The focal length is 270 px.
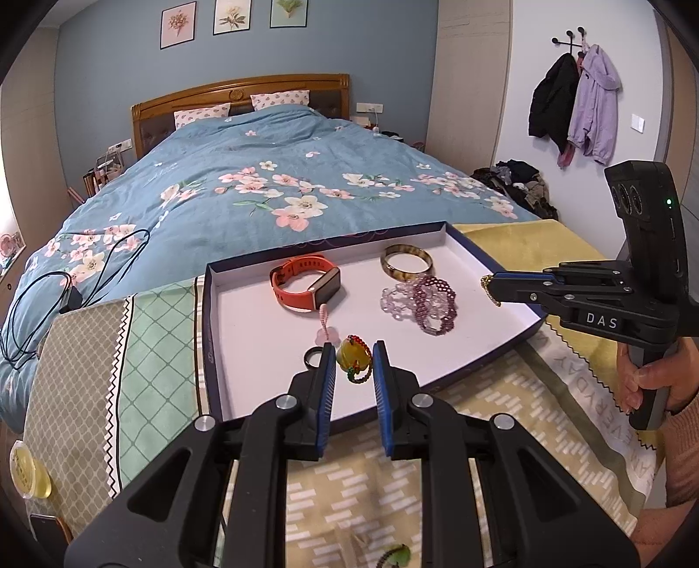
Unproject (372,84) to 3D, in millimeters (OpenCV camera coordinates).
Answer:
(177, -1745, 1921)

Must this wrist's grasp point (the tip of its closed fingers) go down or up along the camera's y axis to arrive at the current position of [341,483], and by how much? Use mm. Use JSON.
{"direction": "down", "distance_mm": 93}

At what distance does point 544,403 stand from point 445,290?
0.499 feet

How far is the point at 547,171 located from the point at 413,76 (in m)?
1.537

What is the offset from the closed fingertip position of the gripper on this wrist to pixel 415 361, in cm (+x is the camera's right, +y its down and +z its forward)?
(5.2, 3.1, 8.1)

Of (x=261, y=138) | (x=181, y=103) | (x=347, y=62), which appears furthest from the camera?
(x=347, y=62)

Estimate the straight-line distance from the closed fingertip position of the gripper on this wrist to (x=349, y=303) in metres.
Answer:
0.129

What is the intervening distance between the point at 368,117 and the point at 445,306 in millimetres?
2413

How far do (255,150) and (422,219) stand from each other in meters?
0.840

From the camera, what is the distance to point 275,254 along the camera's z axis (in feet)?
0.900

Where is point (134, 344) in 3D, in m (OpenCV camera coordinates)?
(-0.214, 0.062, 0.195)

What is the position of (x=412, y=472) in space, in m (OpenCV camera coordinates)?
(0.040, 0.125, 0.141)

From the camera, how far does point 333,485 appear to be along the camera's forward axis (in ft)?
0.437

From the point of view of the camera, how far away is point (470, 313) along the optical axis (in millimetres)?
257

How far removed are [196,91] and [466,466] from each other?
237.6 cm

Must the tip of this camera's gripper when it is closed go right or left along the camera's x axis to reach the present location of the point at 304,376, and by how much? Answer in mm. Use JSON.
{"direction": "left", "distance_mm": 18}

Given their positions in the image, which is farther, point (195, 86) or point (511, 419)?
point (195, 86)

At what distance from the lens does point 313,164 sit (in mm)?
913

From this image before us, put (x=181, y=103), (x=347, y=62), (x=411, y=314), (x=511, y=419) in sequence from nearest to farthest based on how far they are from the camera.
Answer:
1. (x=511, y=419)
2. (x=411, y=314)
3. (x=181, y=103)
4. (x=347, y=62)

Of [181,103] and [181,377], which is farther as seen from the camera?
[181,103]

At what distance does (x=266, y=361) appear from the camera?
203 millimetres

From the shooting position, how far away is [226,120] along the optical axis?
1.464 metres

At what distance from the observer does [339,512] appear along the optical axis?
4.68 inches

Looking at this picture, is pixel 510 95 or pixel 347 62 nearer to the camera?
pixel 510 95

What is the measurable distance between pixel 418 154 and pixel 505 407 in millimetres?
1194

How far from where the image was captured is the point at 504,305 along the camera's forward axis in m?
0.267

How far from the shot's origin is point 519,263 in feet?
1.102
